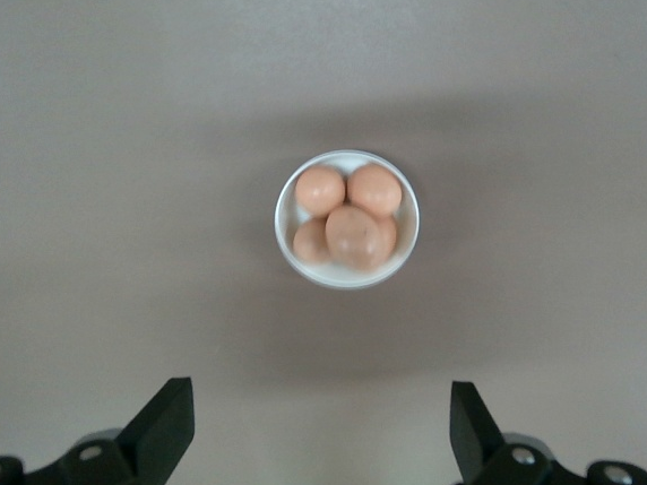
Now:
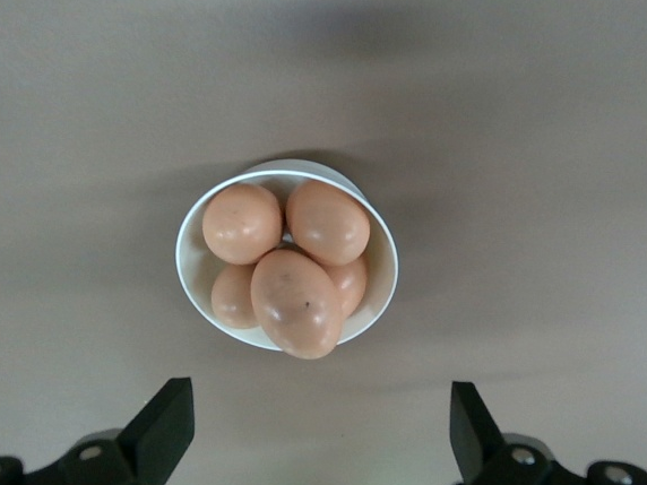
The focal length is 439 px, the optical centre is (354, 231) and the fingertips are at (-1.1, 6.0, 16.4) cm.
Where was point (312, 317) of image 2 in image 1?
[367, 242]
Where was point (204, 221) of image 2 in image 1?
[298, 184]
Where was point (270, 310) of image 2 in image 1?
[340, 238]
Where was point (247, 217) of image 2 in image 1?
[325, 183]
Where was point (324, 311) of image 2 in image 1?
[374, 239]
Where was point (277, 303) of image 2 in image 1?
[346, 232]
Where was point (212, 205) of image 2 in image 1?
[304, 175]
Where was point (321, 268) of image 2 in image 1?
[371, 217]
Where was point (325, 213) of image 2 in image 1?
[375, 181]
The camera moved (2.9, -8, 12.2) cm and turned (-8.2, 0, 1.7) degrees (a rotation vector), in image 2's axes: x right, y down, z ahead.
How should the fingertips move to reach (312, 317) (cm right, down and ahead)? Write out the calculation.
Match in image 1: (367, 242)
Lens distortion: small
With the camera's turn undone = (367, 242) rotated by (8.2, 0, -1.7) degrees = (366, 179)
Parallax in y = 179 − 317 = -138 px
Pixels from centre = 179 − 231 = -52 px
Depth = (focal length × move down − pixels from centre × move ahead) ÷ parallax = (439 × (-8) − (-52) × 12.2) ÷ (-138) = (-3512 − (-634.4)) ÷ (-138) = -2877.6 ÷ (-138) = 20.9 cm
Right of the camera = (x − centre x) × depth ÷ focal length = (312 − 354) × 20.9 ÷ 439 = -2.0 cm
Down from the camera = (y − centre y) × depth ÷ focal length = (317 − 231) × 20.9 ÷ 439 = 4.1 cm
From the fingertips = (right, down, depth) − fingertips = (-2.0, 4.1, 20.9) − (-1.1, 6.0, 16.4) = (-0.9, -1.9, 4.5) cm
If I closed now, would that point be between the fingertips? no
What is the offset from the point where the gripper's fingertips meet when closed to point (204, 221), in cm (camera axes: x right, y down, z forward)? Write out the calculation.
Match in image 1: (298, 184)
Lens distortion: small
With the camera's turn undone = (298, 184) rotated by (8.2, 0, -1.7) degrees = (294, 121)
Parallax in y = 121 − 221 = -100 px
Pixels from centre = 121 − 231 = -110 px
Depth = (focal length × move down − pixels from centre × move ahead) ÷ parallax = (439 × (-8) − (-110) × 12.2) ÷ (-100) = (-3512 − (-1342)) ÷ (-100) = -2170 ÷ (-100) = 21.7 cm
Right of the camera = (x − centre x) × depth ÷ focal length = (204 − 354) × 21.7 ÷ 439 = -7.4 cm
Down from the camera = (y − centre y) × depth ÷ focal length = (221 − 231) × 21.7 ÷ 439 = -0.5 cm
From the fingertips = (right, down, depth) − fingertips = (-7.4, -0.5, 21.7) − (-1.1, 6.0, 16.4) = (-6.3, -6.5, 5.3) cm
If I closed now, would that point be between the fingertips? no
